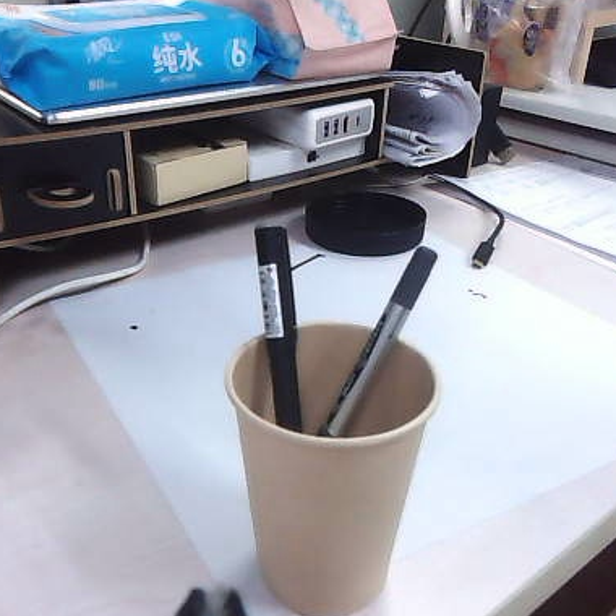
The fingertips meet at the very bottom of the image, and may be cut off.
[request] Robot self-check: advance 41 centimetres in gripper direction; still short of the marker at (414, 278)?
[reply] No.
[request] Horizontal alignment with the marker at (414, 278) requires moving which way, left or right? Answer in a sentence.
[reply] To line up with the marker at (414, 278), the gripper must shift right.
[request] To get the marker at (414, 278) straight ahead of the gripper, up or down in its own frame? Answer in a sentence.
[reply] In the gripper frame, pointing straight at the marker at (414, 278) requires the gripper to move down.
